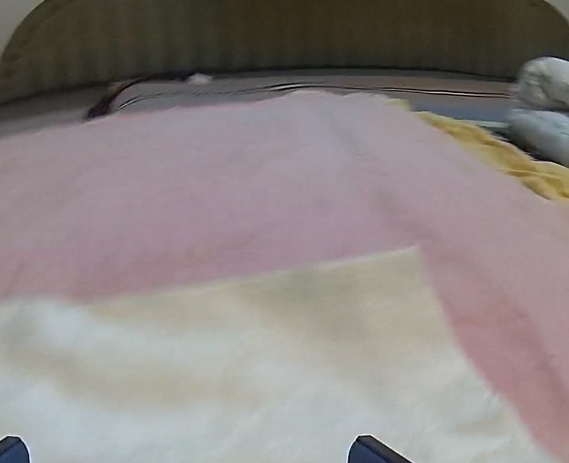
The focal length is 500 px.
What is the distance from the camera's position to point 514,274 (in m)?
0.323

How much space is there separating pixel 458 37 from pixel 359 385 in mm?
1652

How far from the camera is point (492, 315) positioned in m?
0.277

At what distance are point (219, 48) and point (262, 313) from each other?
50.16 inches

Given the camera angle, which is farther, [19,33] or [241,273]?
[19,33]

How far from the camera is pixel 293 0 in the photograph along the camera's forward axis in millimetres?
1391

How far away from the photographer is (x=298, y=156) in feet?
1.734

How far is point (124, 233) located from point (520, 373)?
0.284m

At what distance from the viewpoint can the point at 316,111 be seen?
71.5 centimetres

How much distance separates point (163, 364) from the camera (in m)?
0.230

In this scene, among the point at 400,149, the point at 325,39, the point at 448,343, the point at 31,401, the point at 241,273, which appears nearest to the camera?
the point at 31,401

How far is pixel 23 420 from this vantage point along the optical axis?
19.2cm

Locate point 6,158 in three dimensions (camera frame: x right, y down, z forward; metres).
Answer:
(-0.349, -0.107, 0.578)

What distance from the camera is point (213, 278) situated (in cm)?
30.7

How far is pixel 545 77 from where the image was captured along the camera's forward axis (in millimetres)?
758

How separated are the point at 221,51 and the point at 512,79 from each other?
1063mm

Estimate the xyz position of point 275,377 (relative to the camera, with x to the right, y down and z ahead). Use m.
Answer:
(-0.003, 0.065, 0.221)

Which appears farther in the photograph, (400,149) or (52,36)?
(52,36)

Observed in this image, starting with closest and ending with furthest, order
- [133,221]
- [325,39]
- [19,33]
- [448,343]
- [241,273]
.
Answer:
[448,343]
[241,273]
[133,221]
[19,33]
[325,39]

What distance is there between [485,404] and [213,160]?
0.381m

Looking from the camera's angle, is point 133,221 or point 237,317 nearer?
point 237,317

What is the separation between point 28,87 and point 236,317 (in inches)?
51.21

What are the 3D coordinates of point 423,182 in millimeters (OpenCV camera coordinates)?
(132, -49, 468)
